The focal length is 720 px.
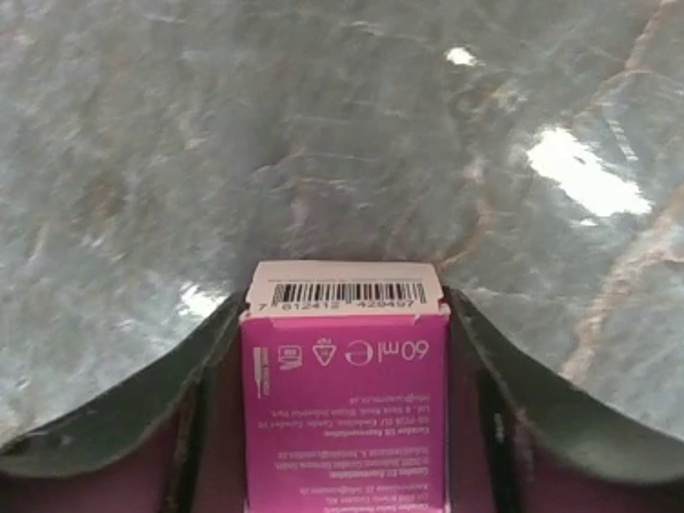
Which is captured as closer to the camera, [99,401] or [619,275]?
[99,401]

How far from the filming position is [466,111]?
0.475 ft

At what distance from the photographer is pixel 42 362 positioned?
161mm

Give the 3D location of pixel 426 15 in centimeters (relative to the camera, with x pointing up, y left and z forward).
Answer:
(4.8, -1.7, 14.0)

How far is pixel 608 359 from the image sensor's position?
0.518 feet

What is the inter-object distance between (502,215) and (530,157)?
1.3cm

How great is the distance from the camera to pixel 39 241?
0.505 feet

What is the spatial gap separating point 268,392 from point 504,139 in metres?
0.070

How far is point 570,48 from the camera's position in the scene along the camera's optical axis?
14.1cm

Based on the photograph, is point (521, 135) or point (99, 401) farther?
point (521, 135)

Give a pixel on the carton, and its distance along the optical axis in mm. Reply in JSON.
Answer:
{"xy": [348, 473], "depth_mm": 128}

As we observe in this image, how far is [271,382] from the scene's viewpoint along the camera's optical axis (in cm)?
12.4

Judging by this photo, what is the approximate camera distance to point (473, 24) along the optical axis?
0.140 m

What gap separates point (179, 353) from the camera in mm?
107

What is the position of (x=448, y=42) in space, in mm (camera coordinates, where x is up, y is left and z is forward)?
(43, -21, 141)

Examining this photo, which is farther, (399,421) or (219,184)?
(219,184)

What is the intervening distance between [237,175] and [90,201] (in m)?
0.032
